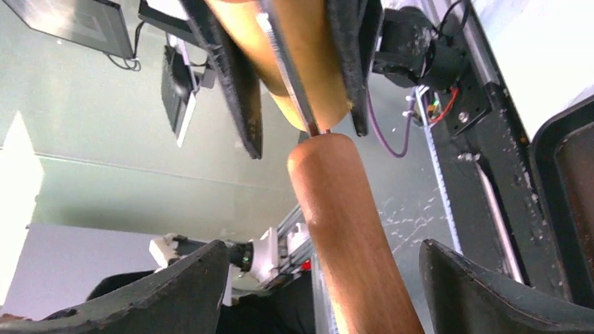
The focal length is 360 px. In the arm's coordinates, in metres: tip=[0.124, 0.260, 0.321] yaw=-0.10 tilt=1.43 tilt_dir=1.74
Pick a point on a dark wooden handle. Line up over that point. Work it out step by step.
Dark wooden handle: pixel (382, 333)
Going straight down, the gripper lands: right of the image
Error right in the image: about 0.022 m (measured in the arm's xy plane; from this camera angle, the point appears left of the landing spot)
Error up in the image: about -0.036 m
Image right, in the arm's axes = (cos(yaw), sin(yaw)) = (cos(-0.10), sin(-0.10)) = (0.995, -0.100)
Image up, in the arm's axes = (-sin(yaw), cos(yaw)) = (0.100, 0.995)
Move = error right * image right + error up * image up = 0.022 * (0.995, -0.100) + (-0.036) * (0.100, 0.995) = (0.018, -0.038) m
New position = tip + move = (0.124, 0.260) + (0.018, -0.038) = (0.142, 0.222) m
Distance to move = sqrt(0.018^2 + (-0.038)^2) = 0.042 m
Already lined up (within 0.02 m)? 0.042 >= 0.02, so no
